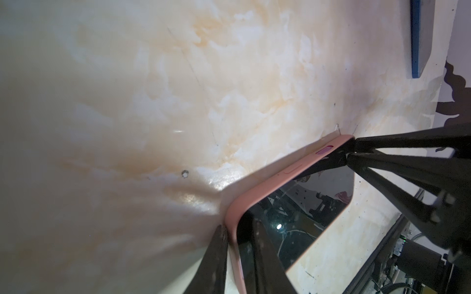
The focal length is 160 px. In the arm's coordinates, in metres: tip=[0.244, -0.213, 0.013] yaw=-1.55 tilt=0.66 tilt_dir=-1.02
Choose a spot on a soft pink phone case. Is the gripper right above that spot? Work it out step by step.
Soft pink phone case: at (255, 195)
Where the gripper would land: (237, 235)
Error right in the picture ≈ 0.012 m
Error up in the picture ≈ 0.020 m
Picture right, in the arm's axes = (cos(yaw), sin(yaw)) = (cos(-1.55), sin(-1.55)) = (0.021, -1.000)
Picture up, in the arm's axes = (-sin(yaw), cos(yaw)) = (1.000, 0.021)
Move = error right × picture right + error up × picture up = 0.012 × (0.021, -1.000) + 0.020 × (1.000, 0.021) = (0.020, -0.012) m
New position = tip + move = (0.244, -0.213) + (0.020, -0.012) = (0.264, -0.225) m
Length of the move = √(0.020² + (-0.012)²) = 0.023 m
Lined up (within 0.02 m)? 0.023 ≥ 0.02, so no
